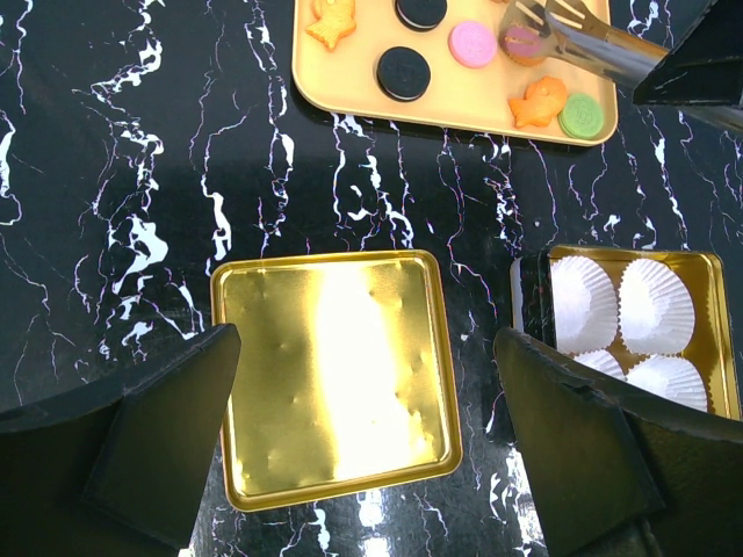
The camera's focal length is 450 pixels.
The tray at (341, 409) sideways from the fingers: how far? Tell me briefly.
Approximately 22 mm to the left.
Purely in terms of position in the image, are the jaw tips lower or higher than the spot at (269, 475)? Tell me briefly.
In the image, the jaw tips appear higher than the spot at (269, 475).
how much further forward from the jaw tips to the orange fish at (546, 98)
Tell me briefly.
That'd be 310 mm.
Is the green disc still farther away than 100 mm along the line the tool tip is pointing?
yes
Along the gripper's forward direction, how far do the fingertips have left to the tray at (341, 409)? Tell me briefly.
It's 67 mm.
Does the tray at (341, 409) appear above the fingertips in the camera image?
No.
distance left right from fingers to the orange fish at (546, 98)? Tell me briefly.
About 156 mm to the right.
